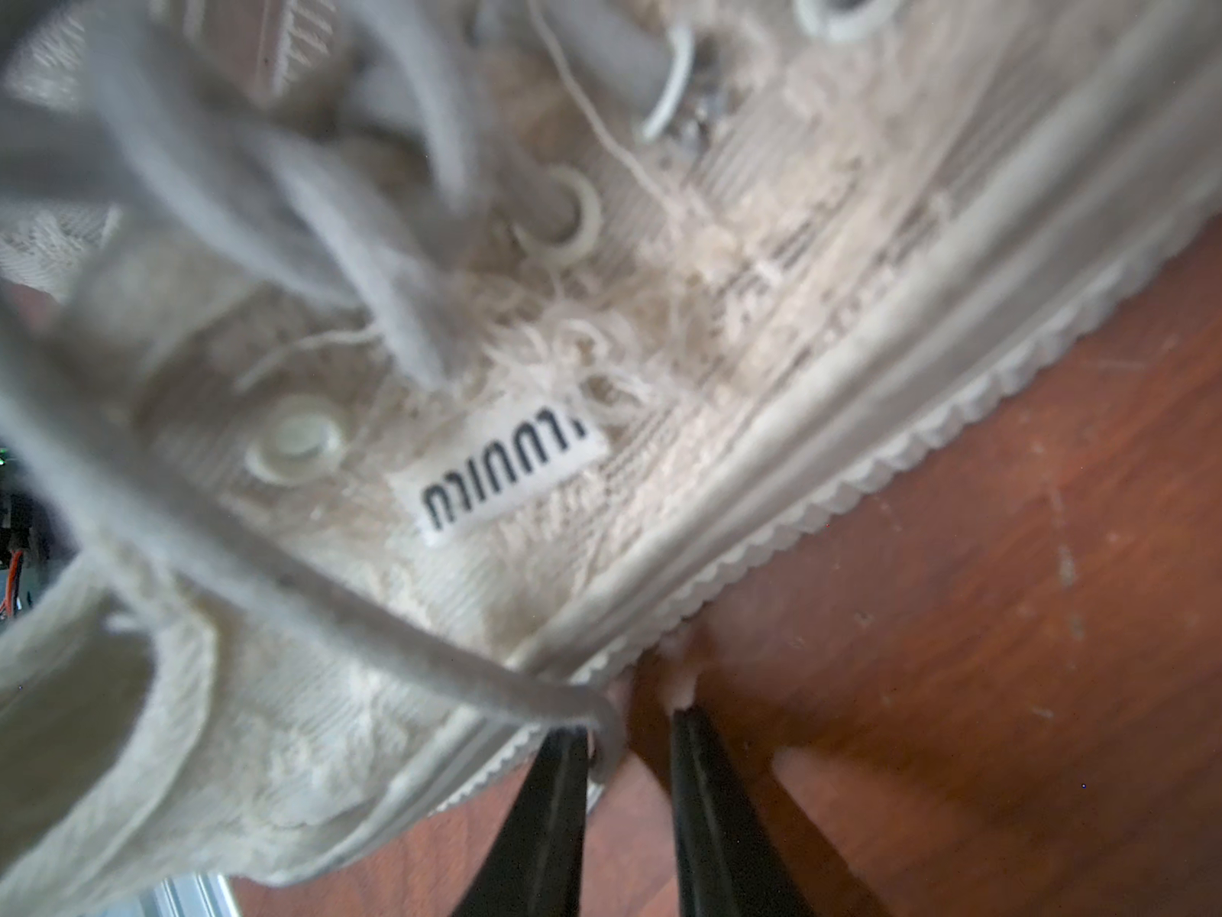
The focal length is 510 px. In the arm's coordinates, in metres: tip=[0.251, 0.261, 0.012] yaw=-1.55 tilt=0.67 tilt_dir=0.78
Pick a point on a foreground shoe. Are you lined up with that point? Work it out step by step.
Foreground shoe: pixel (528, 428)
Where the gripper would land if it went straight down: (641, 738)
Gap right in the image ≈ 0.000 m
Gap up in the image ≈ 0.054 m
Image right, in the arm's axes = (cos(yaw), sin(yaw)) = (cos(-1.55), sin(-1.55)) = (0.021, -1.000)
Image up, in the arm's axes = (-sin(yaw), cos(yaw)) = (1.000, 0.021)
Move = gap right × image right + gap up × image up = 0.000 × (0.021, -1.000) + 0.054 × (1.000, 0.021) = (0.054, 0.001) m
Goal = tip + move = (0.251, 0.261) + (0.054, 0.001) = (0.305, 0.262) m
Distance to move = √(0.054² + 0.001²) = 0.054 m
Lined up (within 0.02 m)? 0.054 ≥ 0.02, so no
